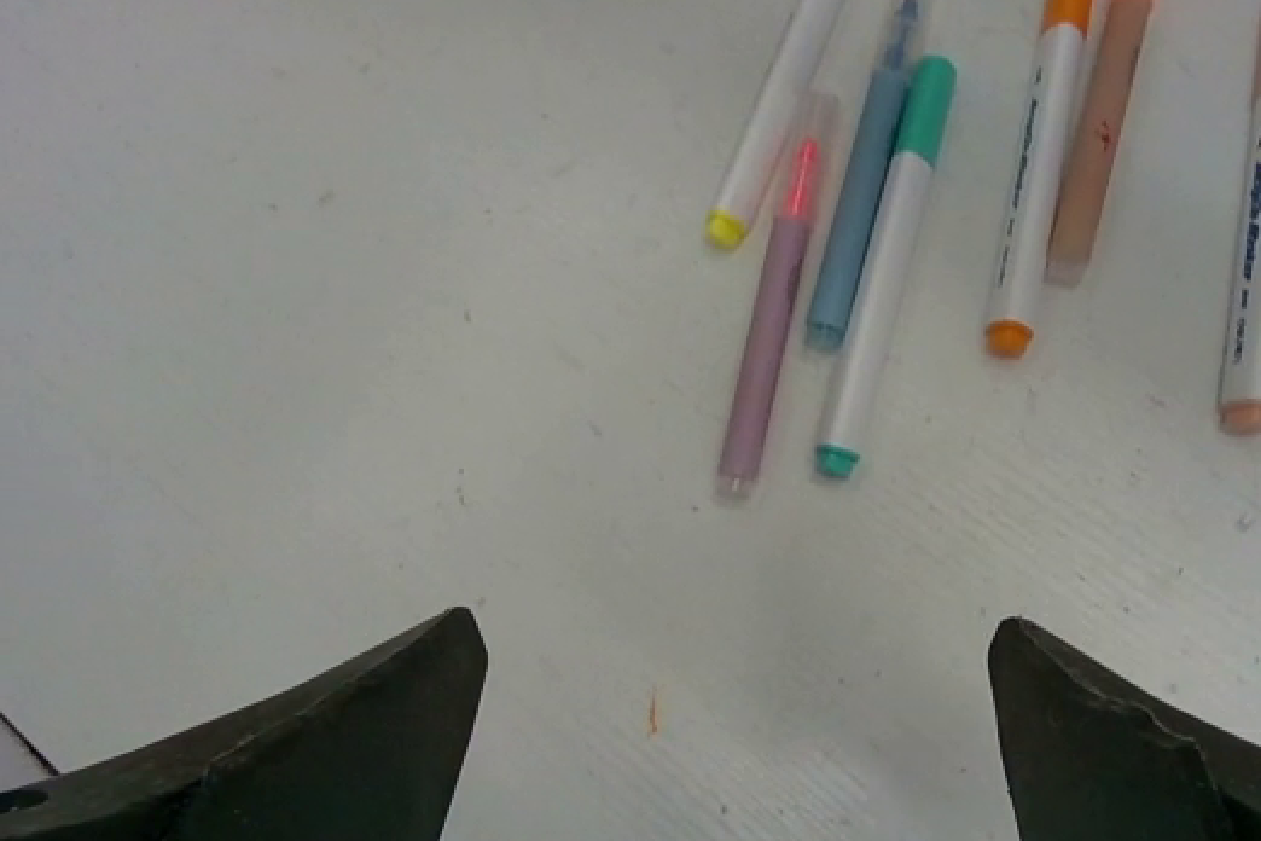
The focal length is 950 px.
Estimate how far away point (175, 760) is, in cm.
8.8
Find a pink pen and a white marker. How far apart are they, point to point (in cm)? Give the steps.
Pink pen: pixel (817, 114), depth ≈ 28.1 cm
White marker: pixel (926, 114), depth ≈ 26.6 cm
Difference across the image ≈ 3.1 cm
Depth difference = 28.1 − 26.6 = 1.5 cm
Total distance = √(difference across the image² + depth difference²) = √(3.1² + 1.5²) = 3.4 cm
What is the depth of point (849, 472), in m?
0.266
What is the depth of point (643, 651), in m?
0.277
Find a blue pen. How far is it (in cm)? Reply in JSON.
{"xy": [861, 182], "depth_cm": 26.9}
